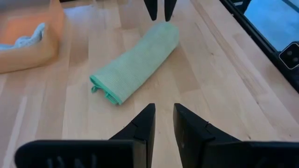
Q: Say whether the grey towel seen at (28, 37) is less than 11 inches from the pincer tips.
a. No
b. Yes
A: a.
